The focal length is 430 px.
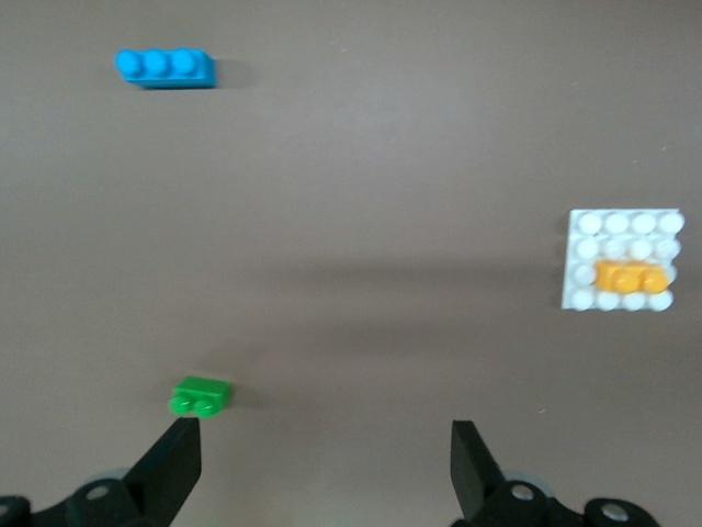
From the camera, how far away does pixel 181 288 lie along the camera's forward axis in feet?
1.865

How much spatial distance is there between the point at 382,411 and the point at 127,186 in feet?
1.483

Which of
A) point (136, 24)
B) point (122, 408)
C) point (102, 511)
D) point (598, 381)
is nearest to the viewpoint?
point (102, 511)

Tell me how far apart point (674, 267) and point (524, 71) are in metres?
0.310

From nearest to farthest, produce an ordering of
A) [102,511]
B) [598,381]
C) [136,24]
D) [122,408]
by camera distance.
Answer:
[102,511] → [136,24] → [598,381] → [122,408]

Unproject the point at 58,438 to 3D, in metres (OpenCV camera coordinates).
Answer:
(-0.441, 0.254, 0.628)

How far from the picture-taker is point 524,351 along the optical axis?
0.565m

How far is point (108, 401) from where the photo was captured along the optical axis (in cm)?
61.1

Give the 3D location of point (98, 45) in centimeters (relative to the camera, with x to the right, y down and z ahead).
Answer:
(-31.0, -27.0, 51.0)

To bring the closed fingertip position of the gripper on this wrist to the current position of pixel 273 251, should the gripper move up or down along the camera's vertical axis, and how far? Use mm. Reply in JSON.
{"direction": "up", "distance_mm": 83}

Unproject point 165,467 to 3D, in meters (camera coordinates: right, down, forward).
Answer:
(-0.055, 0.058, 0.123)

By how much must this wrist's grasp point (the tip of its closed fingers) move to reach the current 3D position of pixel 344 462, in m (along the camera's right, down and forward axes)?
(-0.003, 0.218, 0.447)

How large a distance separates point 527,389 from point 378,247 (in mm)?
280

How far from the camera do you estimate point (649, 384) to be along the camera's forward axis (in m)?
0.566

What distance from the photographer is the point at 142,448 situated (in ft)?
2.048

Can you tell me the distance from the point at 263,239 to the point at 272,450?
308 mm

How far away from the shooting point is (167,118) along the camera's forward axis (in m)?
0.524

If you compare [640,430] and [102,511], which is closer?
[102,511]

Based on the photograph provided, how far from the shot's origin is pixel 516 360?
568mm

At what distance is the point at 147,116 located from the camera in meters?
0.525

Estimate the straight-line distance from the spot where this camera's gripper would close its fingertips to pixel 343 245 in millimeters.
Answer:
393

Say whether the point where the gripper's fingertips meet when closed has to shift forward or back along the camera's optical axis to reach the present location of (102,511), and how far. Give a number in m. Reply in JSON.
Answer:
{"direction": "back", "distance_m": 0.067}

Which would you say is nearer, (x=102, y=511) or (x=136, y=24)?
(x=102, y=511)

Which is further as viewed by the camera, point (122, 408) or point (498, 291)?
point (122, 408)

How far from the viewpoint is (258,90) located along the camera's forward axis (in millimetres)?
512

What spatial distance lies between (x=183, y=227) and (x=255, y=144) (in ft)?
0.470

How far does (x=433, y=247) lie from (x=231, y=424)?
37.9 cm
